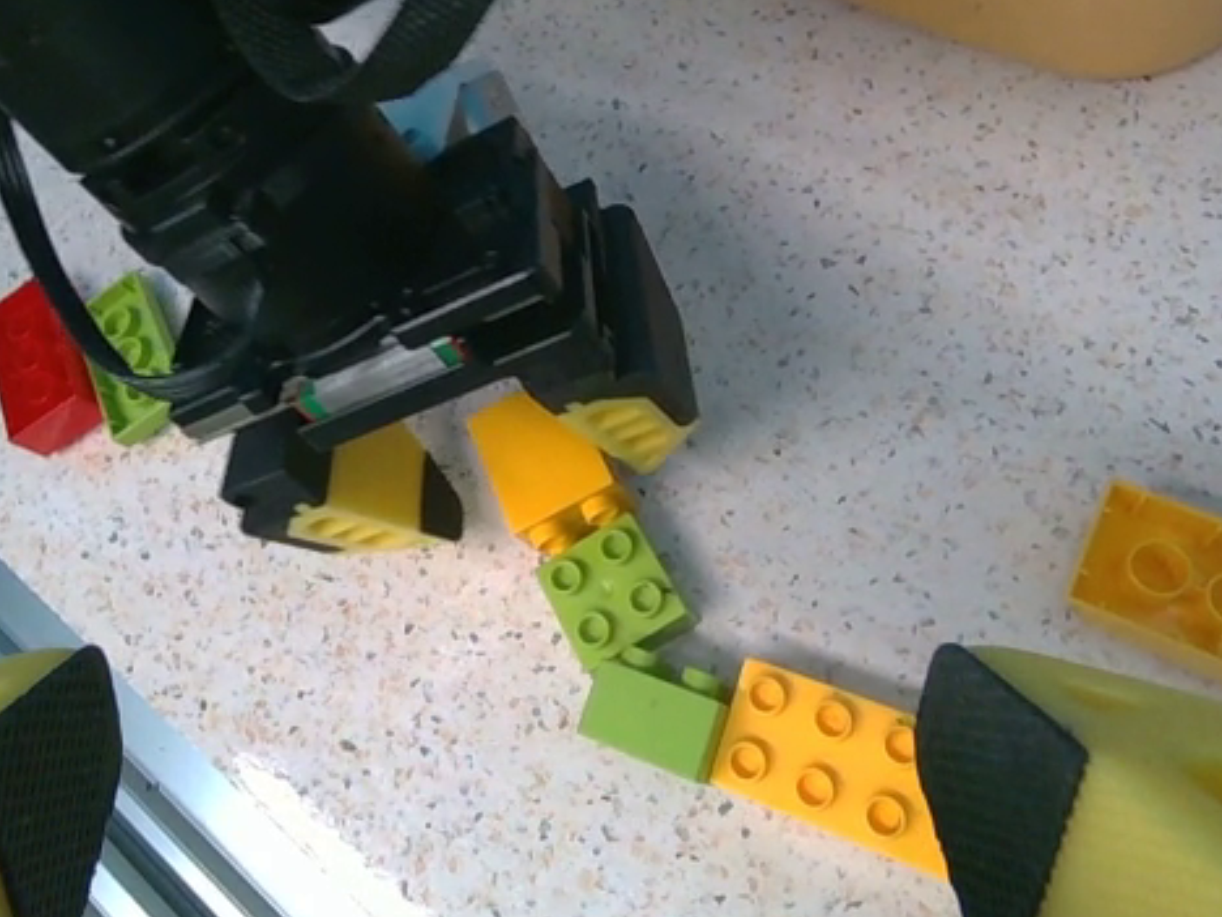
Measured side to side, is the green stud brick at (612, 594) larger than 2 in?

no

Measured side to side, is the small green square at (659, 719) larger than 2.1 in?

no

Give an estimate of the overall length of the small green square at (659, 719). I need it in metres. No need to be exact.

0.03 m

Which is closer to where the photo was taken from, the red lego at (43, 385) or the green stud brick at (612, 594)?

the green stud brick

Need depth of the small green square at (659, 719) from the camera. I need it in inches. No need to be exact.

10 in

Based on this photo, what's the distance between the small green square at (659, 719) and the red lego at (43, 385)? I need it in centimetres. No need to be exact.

25 cm

